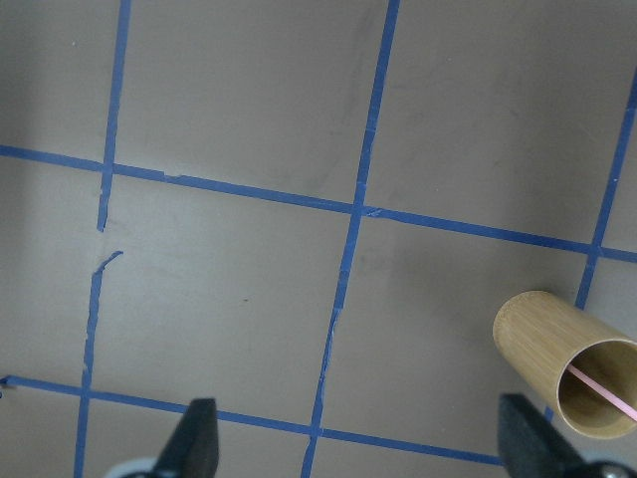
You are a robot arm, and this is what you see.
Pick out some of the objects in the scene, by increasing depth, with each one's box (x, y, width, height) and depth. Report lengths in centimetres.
- pink stick: [566, 364, 71, 57], 35.3 cm
- brown cardboard tube: [494, 291, 143, 148], 38.2 cm

